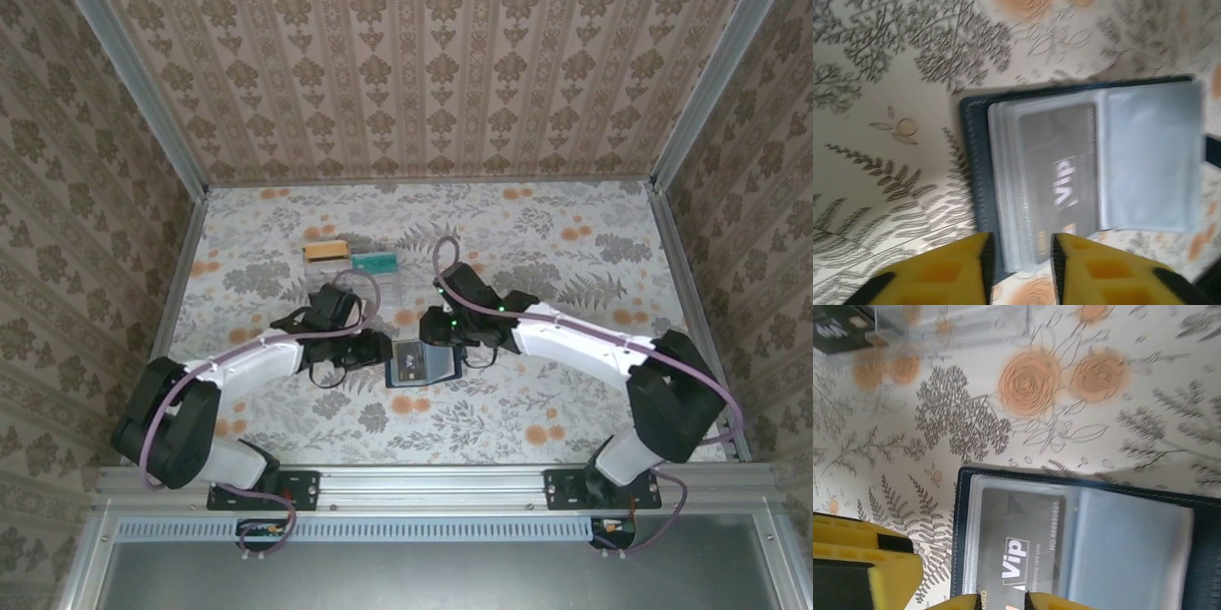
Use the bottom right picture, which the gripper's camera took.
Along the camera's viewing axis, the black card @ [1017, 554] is 19.1 centimetres out.
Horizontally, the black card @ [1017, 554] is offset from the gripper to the right.
